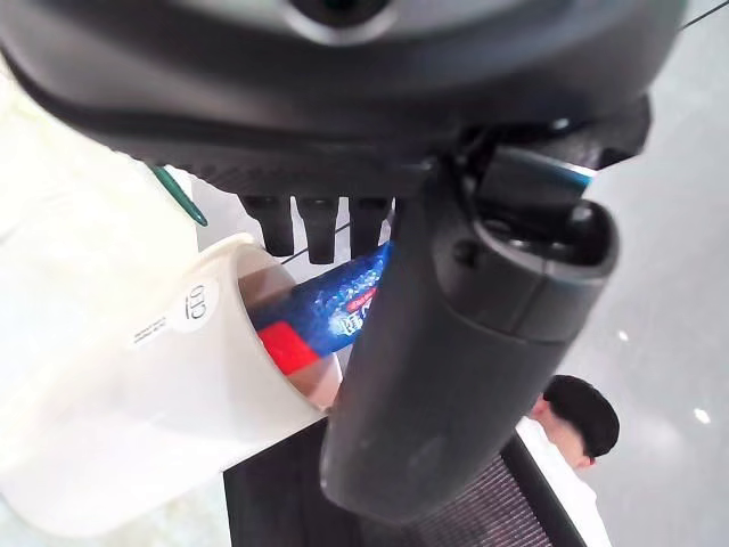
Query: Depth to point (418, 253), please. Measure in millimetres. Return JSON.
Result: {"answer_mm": 56}
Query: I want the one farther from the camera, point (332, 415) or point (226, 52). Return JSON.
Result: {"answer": "point (332, 415)"}
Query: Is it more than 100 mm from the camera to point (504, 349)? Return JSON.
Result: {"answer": false}
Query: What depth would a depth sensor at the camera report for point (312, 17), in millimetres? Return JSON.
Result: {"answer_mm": 38}
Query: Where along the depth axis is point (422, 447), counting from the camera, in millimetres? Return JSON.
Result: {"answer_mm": 71}
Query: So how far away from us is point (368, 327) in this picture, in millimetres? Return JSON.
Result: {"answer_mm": 73}
